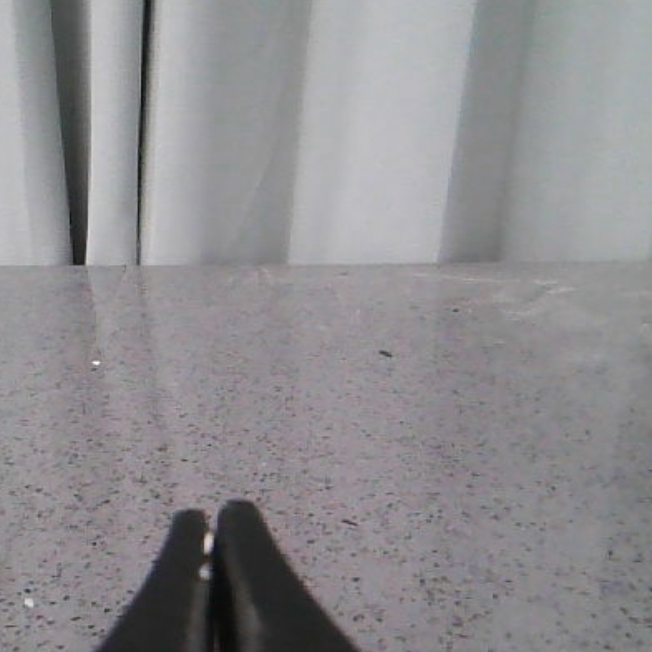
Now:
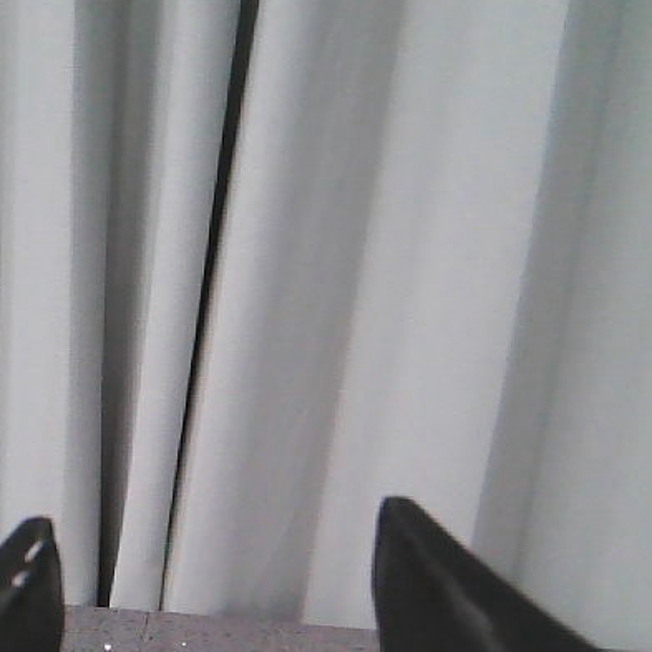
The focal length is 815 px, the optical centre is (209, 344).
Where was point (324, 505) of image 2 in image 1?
[301, 150]
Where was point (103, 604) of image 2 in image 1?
[79, 262]
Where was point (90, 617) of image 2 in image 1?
[65, 270]
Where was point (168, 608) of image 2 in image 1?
[146, 260]
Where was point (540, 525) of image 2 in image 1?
[526, 149]
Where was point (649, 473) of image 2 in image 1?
[638, 64]
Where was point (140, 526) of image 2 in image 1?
[108, 171]
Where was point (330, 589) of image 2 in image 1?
[313, 244]
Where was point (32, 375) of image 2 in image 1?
out of view
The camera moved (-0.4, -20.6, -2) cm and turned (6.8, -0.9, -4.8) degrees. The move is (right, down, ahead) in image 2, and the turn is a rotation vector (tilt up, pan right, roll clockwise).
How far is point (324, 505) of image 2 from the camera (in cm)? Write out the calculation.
Match in image 1: (301, 150)
Lens distortion: small
Without the rotation = (301, 150) rotated by (-6.8, 0.9, 4.8) degrees = (324, 258)
Shift in y = 258 − 505 = -247 px
Pixels from centre = 258 − 344 = -86 px
Depth = (focal length × move down − pixels from centre × move ahead) ÷ shift = (815 × (-20.6) − (-86) × (-2)) ÷ (-247) = (-16789 − 172) ÷ (-247) = -16961 ÷ (-247) = 68.7 cm
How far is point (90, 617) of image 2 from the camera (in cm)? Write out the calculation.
Match in image 1: (65, 270)
Lens distortion: small
Without the rotation = (65, 270) rotated by (-6.8, 0.9, 4.8) degrees = (81, 356)
Shift in y = 356 − 617 = -261 px
Pixels from centre = 356 − 344 = 12 px
Depth = (focal length × move down − pixels from centre × move ahead) ÷ shift = (815 × (-20.6) − 12 × (-2)) ÷ (-261) = (-16789 − (-24)) ÷ (-261) = -16765 ÷ (-261) = 64.2 cm
